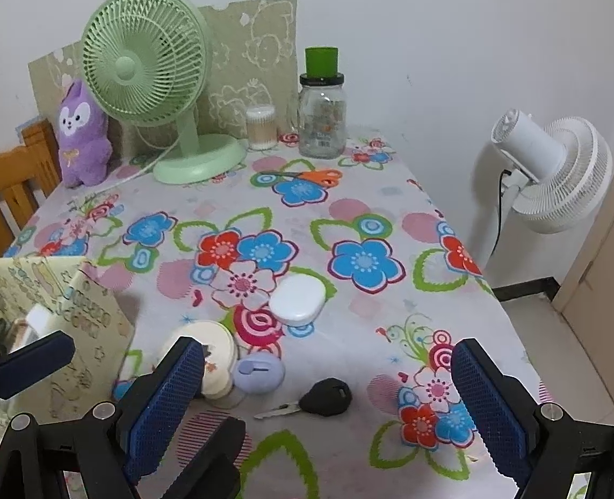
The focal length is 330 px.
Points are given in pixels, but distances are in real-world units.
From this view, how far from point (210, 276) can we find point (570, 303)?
136.7cm

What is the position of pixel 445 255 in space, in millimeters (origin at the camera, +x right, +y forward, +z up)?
(157, 354, -7)

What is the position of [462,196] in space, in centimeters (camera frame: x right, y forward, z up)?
(41.2, 80.7, 14.2)

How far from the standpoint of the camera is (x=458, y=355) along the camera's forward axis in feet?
0.343

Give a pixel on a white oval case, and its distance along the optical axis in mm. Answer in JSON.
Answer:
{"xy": [298, 302], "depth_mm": 291}

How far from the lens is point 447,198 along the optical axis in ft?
2.648

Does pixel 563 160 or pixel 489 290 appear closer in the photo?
pixel 489 290

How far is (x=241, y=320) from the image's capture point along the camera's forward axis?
294 millimetres

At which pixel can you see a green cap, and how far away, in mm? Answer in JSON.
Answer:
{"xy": [321, 62], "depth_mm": 453}

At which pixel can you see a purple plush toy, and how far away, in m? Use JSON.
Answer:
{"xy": [80, 136], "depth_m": 0.494}

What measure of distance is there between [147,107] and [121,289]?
25.2 centimetres

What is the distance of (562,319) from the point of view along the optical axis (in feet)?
3.523

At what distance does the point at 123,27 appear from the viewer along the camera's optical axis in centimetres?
30.9

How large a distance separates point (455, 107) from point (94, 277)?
74.3 cm

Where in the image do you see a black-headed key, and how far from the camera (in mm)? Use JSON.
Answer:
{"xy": [316, 402], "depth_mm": 231}

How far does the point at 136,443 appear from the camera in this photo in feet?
0.214

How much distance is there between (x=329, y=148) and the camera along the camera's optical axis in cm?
53.5

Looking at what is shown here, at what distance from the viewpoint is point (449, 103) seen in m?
0.641

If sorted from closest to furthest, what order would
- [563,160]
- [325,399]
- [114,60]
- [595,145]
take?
[325,399], [114,60], [595,145], [563,160]

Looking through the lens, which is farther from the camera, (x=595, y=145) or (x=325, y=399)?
(x=595, y=145)

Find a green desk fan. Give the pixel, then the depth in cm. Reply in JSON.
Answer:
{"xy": [152, 82], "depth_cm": 36.6}

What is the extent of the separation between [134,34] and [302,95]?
28.4 centimetres
